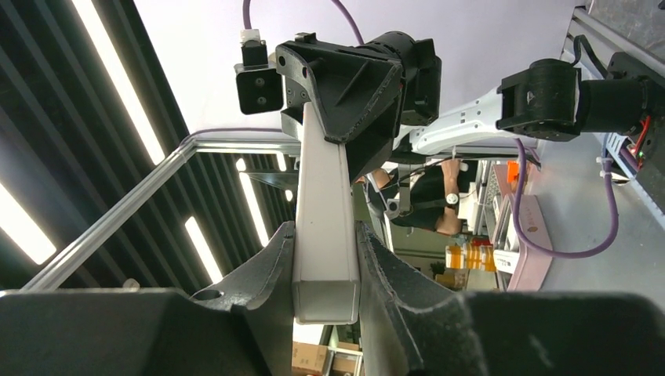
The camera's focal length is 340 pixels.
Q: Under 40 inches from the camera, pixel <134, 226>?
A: no
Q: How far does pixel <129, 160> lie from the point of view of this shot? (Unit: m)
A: 2.296 meters
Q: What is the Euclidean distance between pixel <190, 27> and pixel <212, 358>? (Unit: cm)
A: 91.9 centimeters
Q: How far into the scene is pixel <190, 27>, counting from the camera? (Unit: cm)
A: 80.4 centimeters
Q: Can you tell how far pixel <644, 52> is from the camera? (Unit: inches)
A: 15.8 inches
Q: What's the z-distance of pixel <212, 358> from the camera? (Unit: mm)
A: 46 millimeters
